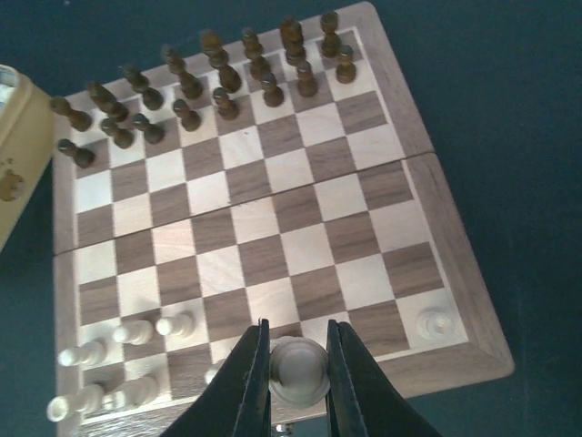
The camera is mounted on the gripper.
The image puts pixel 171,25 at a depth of 0.347 m.
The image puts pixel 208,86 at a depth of 0.288 m.
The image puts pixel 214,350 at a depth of 0.230 m.
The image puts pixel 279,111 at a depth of 0.270 m.
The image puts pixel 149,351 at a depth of 0.237 m.
